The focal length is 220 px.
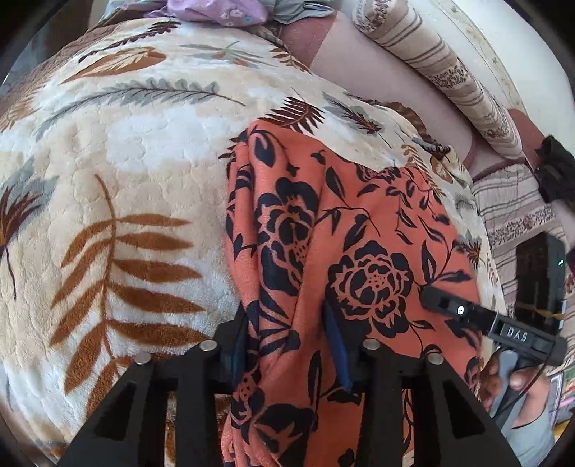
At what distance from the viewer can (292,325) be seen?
0.309ft

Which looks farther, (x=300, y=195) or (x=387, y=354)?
(x=300, y=195)

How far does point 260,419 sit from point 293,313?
1.98 inches

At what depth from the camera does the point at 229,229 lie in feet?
0.40

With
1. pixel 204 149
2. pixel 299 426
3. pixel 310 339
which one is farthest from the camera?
pixel 204 149

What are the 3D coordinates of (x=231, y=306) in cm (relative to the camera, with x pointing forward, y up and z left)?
(12.1, -3.5, 3.2)

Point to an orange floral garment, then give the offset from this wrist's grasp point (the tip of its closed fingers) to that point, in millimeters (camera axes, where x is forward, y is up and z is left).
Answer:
[341, 230], offset (5, 45, -35)

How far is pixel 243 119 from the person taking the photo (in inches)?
7.74

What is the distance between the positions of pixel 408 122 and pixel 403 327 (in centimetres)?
56.1

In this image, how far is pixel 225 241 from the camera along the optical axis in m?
0.14

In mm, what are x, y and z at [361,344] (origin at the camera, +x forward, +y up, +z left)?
(77, -39, -29)

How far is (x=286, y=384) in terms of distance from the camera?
7.9 cm

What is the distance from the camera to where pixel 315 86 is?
1.080 ft

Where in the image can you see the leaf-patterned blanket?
(118, 151)

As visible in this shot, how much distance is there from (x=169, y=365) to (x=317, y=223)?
10.4 centimetres

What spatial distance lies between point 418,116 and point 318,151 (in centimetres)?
50.5

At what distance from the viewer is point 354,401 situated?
9.7 cm

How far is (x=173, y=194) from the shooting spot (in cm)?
13.1
